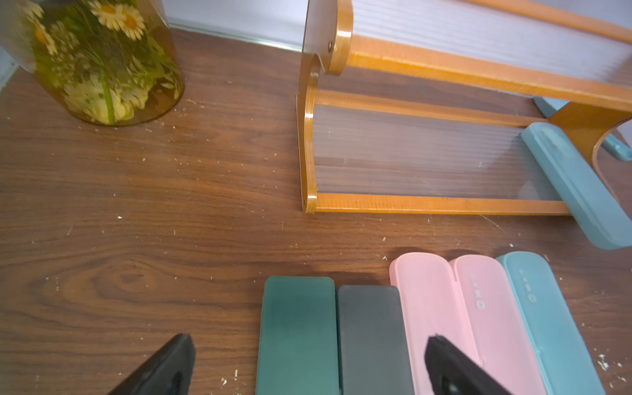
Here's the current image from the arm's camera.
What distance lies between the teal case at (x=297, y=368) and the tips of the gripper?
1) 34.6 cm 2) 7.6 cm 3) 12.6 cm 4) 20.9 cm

3

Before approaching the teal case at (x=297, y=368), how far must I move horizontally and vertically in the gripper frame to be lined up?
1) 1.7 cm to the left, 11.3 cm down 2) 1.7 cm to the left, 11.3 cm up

1

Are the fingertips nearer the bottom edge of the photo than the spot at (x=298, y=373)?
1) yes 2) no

2

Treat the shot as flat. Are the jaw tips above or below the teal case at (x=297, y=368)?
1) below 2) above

2

